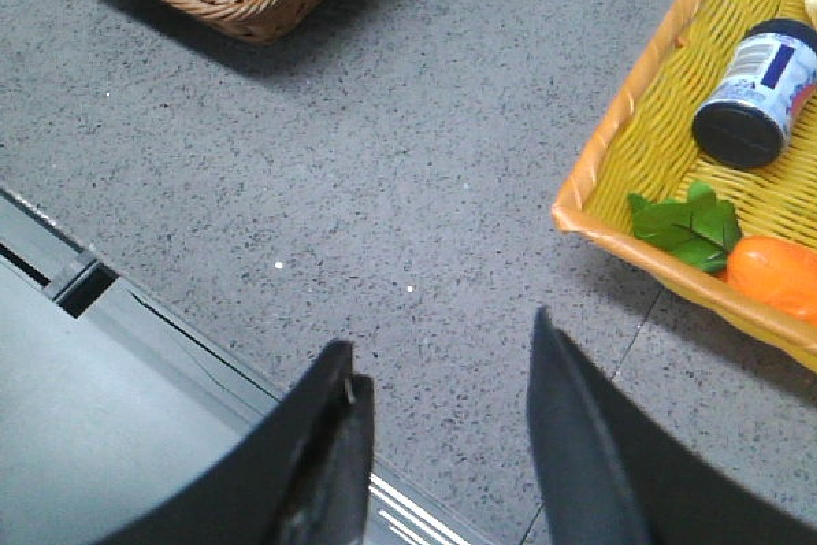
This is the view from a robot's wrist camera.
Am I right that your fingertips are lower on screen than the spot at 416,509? no
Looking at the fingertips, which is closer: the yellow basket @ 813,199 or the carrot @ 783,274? the carrot
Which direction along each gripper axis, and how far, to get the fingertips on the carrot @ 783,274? 0.148 m right, 0.063 m down and 0.169 m forward
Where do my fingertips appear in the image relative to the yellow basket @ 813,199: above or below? below
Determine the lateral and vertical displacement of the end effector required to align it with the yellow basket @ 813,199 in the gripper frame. 0.197 m right and 0.055 m down
